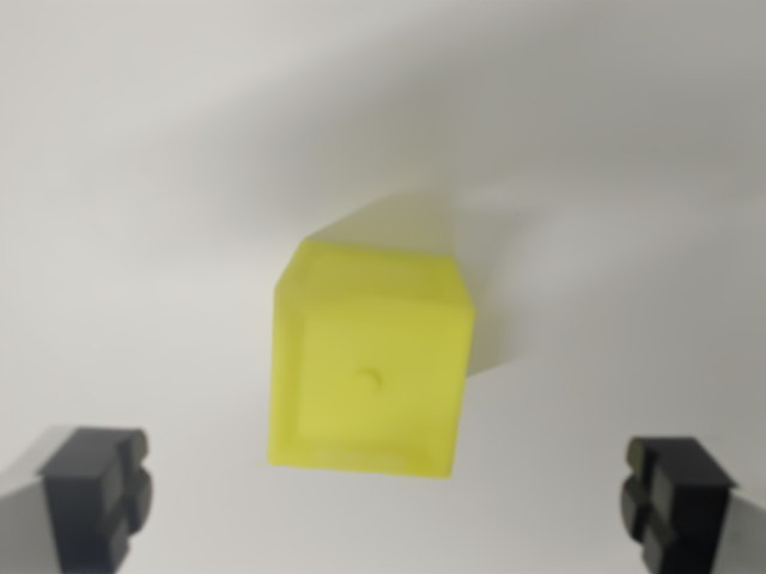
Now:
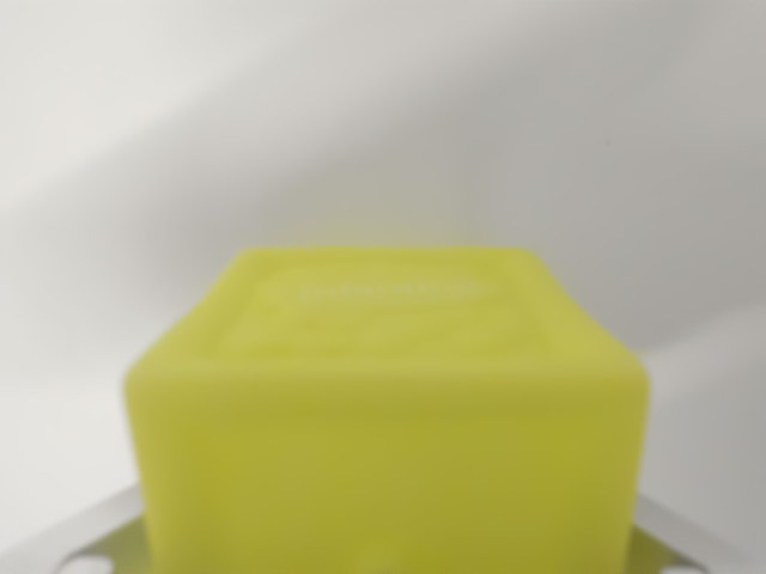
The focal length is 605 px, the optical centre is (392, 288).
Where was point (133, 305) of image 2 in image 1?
[203, 284]
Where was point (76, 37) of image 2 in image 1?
[189, 111]
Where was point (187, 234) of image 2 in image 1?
[245, 242]
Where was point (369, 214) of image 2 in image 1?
[364, 241]
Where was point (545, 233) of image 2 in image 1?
[475, 265]
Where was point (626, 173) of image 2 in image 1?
[529, 233]
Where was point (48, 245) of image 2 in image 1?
[152, 239]
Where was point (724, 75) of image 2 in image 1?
[593, 180]
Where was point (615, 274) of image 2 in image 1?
[517, 295]
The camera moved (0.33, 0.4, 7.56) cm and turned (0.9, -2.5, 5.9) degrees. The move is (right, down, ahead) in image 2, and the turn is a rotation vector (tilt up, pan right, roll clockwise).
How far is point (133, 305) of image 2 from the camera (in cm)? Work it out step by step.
Same point in image 1: (203, 284)
Lens distortion: small
Corrected for the turn = (203, 284) rotated by (-0.9, 2.5, -5.9) degrees = (233, 311)
Parallax in x = 233 − 133 = 100 px
Pixels from centre = 233 − 392 = -159 px
Depth = (focal length × move right − pixels from centre × move ahead) / parallax = (605 × 0.33 − (-159) × 7.56) / 100 = (199.65 − (-1202.04)) / 100 = 1401.69 / 100 = 14.0 cm
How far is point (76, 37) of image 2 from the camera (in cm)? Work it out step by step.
Same point in image 1: (189, 111)
Lens distortion: small
Corrected for the turn = (189, 111) rotated by (-0.9, 2.5, -5.9) degrees = (202, 144)
Parallax in x = 202 − 76 = 126 px
Pixels from centre = 202 − 392 = -190 px
Depth = (focal length × move right − pixels from centre × move ahead) / parallax = (605 × 0.33 − (-190) × 7.56) / 126 = (199.65 − (-1436.4)) / 126 = 1636.05 / 126 = 13.0 cm
